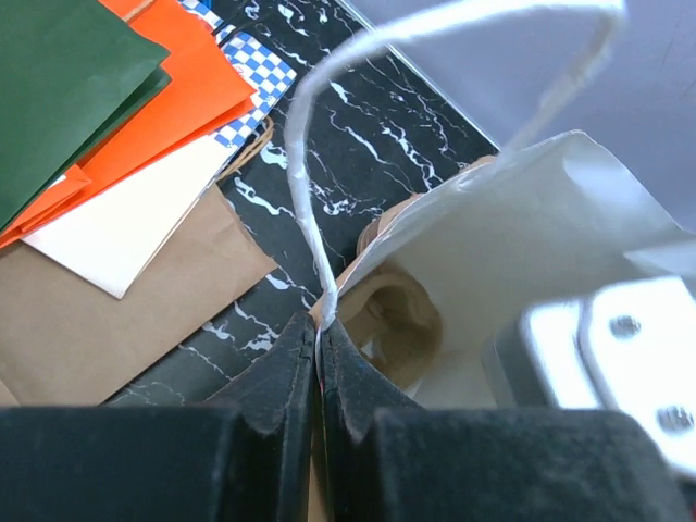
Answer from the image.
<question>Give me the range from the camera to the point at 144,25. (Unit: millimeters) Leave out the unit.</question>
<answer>372</answer>
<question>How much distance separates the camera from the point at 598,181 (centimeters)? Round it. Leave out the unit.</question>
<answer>20</answer>
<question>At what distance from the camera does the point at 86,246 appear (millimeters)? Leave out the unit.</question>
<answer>318</answer>
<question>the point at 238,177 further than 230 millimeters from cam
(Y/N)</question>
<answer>Y</answer>
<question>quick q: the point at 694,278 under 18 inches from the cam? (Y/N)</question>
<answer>Y</answer>
